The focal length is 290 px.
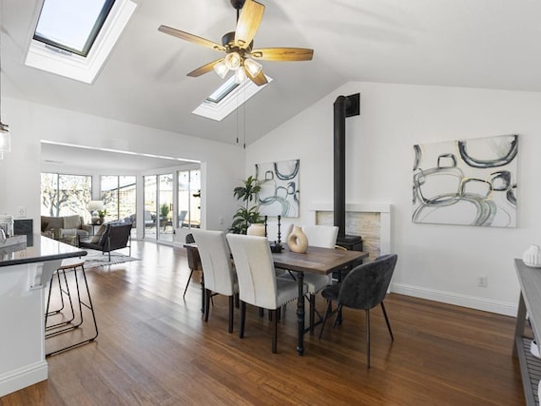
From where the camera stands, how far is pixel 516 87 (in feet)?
10.5

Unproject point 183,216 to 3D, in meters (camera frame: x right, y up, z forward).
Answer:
(-2.42, -0.37, 7.96)

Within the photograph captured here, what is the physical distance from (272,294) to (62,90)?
351 centimetres

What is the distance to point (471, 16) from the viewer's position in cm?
225

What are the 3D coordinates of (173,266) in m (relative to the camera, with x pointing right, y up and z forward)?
(-1.87, -1.22, 5.52)

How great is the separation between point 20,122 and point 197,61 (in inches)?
90.6

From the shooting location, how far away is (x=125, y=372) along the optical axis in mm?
2156

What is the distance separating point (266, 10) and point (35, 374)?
11.8 ft

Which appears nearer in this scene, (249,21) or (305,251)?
(249,21)

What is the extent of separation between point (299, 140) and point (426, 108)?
2.08 m

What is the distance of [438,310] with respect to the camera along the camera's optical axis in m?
3.52

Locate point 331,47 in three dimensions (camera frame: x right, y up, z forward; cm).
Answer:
(70, 180, 337)

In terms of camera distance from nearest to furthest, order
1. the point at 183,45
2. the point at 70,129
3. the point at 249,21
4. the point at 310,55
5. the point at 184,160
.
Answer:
the point at 249,21, the point at 310,55, the point at 183,45, the point at 70,129, the point at 184,160

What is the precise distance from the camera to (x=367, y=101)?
441 centimetres

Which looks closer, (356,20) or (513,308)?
(356,20)

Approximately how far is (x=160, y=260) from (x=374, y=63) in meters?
5.33

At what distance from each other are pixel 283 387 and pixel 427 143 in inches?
135

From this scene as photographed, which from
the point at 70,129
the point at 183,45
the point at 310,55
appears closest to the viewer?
the point at 310,55

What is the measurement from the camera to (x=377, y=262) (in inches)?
94.3

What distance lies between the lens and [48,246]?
7.45ft

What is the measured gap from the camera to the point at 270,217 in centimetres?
578

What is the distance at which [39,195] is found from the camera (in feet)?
12.0

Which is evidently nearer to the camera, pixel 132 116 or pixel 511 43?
pixel 511 43
